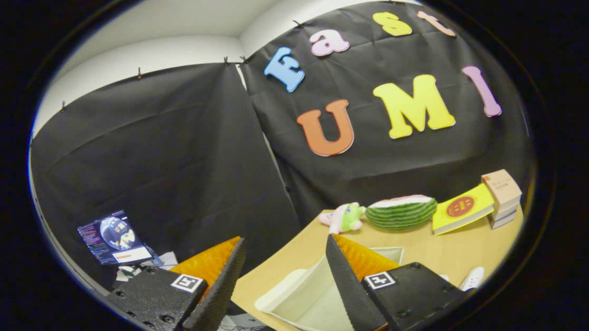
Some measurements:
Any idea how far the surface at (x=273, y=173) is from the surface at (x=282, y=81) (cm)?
About 78 centimeters apart.
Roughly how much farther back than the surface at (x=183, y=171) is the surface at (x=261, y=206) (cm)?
22 centimeters farther.
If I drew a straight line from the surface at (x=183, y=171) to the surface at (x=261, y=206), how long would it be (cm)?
57 centimeters
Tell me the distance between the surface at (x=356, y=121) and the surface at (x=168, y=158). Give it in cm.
112 centimeters or so.
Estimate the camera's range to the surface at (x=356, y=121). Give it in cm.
That's 88 centimeters.
